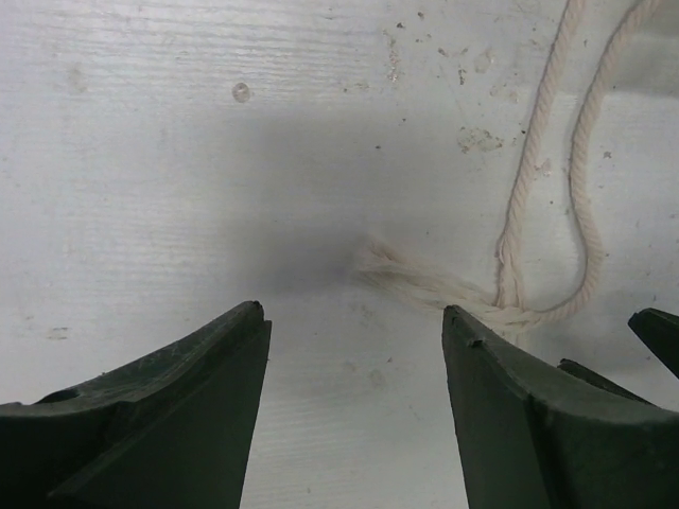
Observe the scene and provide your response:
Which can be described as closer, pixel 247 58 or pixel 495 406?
pixel 495 406

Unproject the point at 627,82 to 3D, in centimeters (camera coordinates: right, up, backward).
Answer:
(13.0, 7.8, -19.8)

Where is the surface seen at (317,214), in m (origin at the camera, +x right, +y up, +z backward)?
(-0.009, 0.017, -0.199)

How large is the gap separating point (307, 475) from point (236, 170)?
160mm

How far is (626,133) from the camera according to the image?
0.674ft

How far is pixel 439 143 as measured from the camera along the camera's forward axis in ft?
0.644

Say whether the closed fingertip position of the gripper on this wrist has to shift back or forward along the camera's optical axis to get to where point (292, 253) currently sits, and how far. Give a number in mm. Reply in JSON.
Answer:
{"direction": "forward", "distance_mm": 54}

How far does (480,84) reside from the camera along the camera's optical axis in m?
0.191

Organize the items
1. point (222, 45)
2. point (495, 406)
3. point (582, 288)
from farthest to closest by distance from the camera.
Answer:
point (582, 288)
point (222, 45)
point (495, 406)

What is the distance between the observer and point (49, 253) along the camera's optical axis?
0.625 ft

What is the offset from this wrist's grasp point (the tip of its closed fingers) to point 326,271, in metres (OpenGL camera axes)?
(-0.010, 0.011, -0.058)

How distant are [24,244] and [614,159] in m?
0.259

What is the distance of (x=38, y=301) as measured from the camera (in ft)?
0.642

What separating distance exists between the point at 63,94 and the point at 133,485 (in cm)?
15.7

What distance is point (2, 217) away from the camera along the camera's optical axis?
0.604 feet

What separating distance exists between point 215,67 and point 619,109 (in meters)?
0.176

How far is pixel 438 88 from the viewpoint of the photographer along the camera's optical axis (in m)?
0.189

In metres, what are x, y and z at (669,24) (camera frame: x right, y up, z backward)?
(0.146, 0.101, -0.193)

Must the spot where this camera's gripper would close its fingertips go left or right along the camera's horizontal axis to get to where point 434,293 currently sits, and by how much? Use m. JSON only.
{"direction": "right", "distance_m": 0.041}

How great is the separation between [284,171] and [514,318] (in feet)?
0.440

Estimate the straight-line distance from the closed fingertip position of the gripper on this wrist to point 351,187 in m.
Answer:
0.068

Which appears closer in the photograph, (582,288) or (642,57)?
(642,57)

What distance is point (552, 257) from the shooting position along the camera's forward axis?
0.721ft

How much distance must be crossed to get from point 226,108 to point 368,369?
0.135m

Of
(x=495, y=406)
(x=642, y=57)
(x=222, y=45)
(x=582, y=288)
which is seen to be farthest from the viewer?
(x=582, y=288)

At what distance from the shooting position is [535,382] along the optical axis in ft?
0.265

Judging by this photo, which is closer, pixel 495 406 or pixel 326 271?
pixel 495 406
